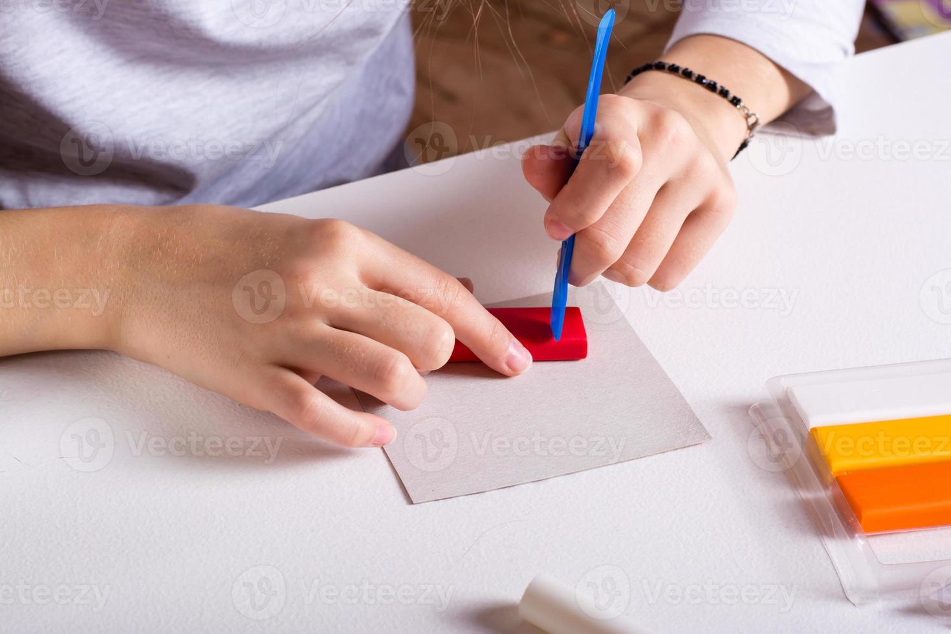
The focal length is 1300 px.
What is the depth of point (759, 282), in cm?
48.6
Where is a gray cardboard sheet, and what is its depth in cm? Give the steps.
Pixel: (540, 415)
Endpoints: (386, 451), (671, 383)
Apparent span = sqrt((671 - 386)**2 + (451 - 383)**2) = 293 px
True span ~ 9.8 cm
Distance from the camera = focal length * true span / apparent span = 1300 * 9.8 / 293 = 43.5 cm
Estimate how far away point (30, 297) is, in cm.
45.5
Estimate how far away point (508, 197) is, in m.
0.532
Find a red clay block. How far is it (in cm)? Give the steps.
Pixel: (537, 334)
Endpoints: (455, 342), (585, 332)
Apparent span = sqrt((585 - 455)**2 + (342 - 332)**2) = 130 px
True span ~ 4.5 cm
Distance from the camera = focal length * true span / apparent span = 1300 * 4.5 / 130 = 45.0 cm
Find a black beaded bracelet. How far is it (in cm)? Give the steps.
Pixel: (710, 87)
Endpoints: (647, 62), (759, 123)
Apparent span = sqrt((759 - 647)**2 + (123 - 62)**2) = 128 px
True span ~ 5.3 cm
Distance from the camera = focal length * true span / apparent span = 1300 * 5.3 / 128 = 53.8 cm
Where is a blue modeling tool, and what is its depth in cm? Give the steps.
Pixel: (581, 148)
Endpoints: (556, 339), (610, 8)
Apparent span = sqrt((610 - 556)**2 + (339 - 8)**2) = 335 px
True span ~ 11.2 cm
Distance from the camera = focal length * true span / apparent span = 1300 * 11.2 / 335 = 43.5 cm
